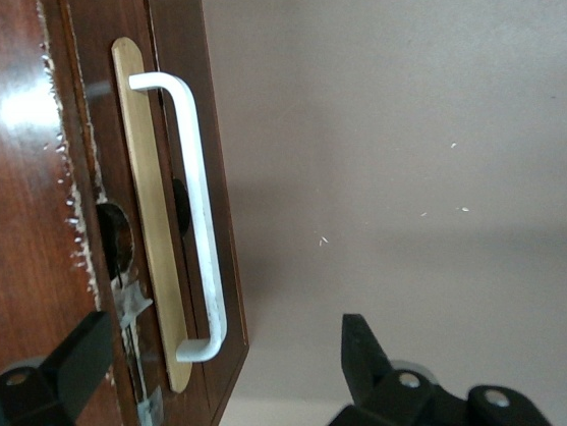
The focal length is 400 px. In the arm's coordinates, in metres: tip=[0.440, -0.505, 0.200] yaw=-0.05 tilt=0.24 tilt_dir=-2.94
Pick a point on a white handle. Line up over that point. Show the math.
White handle: at (193, 350)
Spot straight below the gripper: (291, 219)
Offset right in the picture: about -0.038 m
Offset up in the picture: about -0.044 m
Picture right, in the arm's axes = (cos(yaw), sin(yaw)) = (cos(-0.05), sin(-0.05)) = (0.999, -0.050)
Picture up, in the arm's axes = (-sin(yaw), cos(yaw)) = (0.050, 0.999)
Move = offset right * picture right + offset up * picture up = -0.038 * (0.999, -0.050) + (-0.044) * (0.050, 0.999) = (-0.040, -0.042) m
New position = tip + move = (0.440, -0.505) + (-0.040, -0.042) = (0.400, -0.547) m
Length of the move = sqrt((-0.040)^2 + (-0.042)^2) = 0.058 m
Lined up before the move (within 0.02 m)? 0.058 >= 0.02, so no
